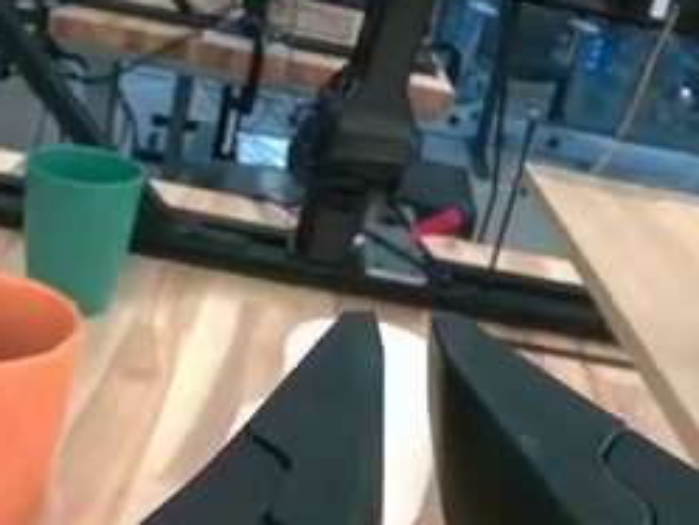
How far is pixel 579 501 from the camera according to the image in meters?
0.067

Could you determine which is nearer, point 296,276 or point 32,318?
point 32,318

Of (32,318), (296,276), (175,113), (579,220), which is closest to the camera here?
(32,318)

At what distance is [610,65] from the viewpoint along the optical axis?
419.9 centimetres

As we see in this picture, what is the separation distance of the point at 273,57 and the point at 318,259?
3.374 ft

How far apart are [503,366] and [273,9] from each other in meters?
1.955

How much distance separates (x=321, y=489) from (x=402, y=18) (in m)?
0.607

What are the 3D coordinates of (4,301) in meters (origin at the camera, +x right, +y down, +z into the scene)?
(-0.167, 0.018, 0.440)

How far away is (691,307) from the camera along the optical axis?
0.458 meters

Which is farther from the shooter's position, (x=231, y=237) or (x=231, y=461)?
(x=231, y=237)

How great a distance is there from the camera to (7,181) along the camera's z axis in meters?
0.772

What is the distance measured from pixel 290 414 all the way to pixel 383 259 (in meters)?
0.701

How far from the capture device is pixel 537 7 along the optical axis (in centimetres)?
403.0

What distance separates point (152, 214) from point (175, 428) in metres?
0.253

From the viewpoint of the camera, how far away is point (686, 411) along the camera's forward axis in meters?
0.352

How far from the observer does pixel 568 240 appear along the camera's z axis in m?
0.525

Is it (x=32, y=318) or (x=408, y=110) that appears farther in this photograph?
(x=408, y=110)

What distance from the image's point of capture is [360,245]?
771 millimetres

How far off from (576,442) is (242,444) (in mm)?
27

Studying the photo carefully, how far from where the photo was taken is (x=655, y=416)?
0.663 metres

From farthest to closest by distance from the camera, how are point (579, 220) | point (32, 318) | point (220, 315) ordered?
1. point (220, 315)
2. point (579, 220)
3. point (32, 318)

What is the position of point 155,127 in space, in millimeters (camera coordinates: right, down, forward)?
(-680, -475, 3167)

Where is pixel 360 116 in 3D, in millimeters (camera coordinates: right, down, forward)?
(8, -111, 682)
